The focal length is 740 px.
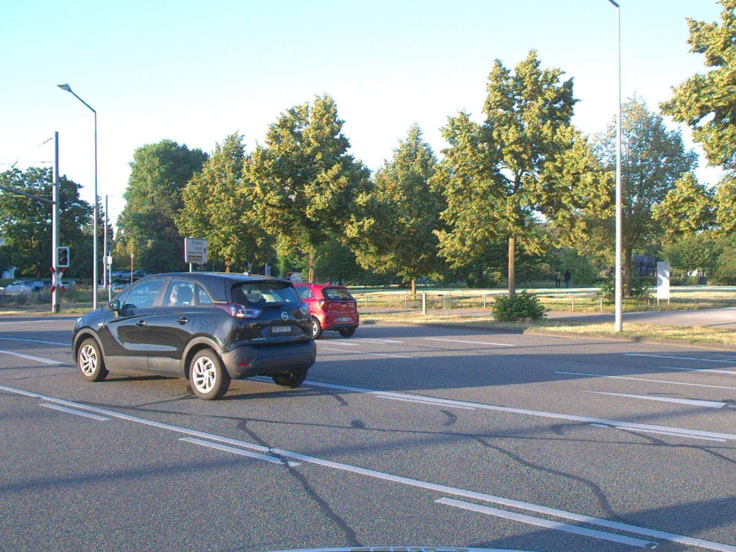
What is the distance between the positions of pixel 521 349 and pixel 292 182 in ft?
56.6

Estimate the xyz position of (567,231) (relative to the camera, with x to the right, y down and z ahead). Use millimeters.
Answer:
(7365, -1561, 27327)

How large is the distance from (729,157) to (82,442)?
65.8 feet

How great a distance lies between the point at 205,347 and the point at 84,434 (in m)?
2.33

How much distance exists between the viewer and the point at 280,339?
9.21 metres

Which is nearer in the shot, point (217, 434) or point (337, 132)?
point (217, 434)

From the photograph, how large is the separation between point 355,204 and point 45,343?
1664 centimetres

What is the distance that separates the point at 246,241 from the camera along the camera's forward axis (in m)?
45.2

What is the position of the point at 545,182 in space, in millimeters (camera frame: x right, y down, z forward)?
(6034, -3017, 25195)

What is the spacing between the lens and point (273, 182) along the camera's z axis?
104 feet

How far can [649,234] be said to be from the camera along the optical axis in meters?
32.6

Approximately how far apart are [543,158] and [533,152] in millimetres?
3610

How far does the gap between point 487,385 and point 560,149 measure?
1648cm

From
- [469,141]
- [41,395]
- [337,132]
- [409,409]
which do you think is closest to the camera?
[409,409]

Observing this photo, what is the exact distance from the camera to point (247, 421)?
26.5ft

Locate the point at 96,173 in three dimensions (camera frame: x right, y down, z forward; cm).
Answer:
(-1347, -485, 3691)

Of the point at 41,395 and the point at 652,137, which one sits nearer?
the point at 41,395

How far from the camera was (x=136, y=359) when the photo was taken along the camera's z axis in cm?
1043

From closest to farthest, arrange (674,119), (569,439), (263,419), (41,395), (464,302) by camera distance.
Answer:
(569,439) → (263,419) → (41,395) → (674,119) → (464,302)

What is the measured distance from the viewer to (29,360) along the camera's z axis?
1401cm

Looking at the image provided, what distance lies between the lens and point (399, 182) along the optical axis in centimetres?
3861

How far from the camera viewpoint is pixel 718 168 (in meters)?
21.1

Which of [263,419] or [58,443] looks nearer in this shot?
[58,443]
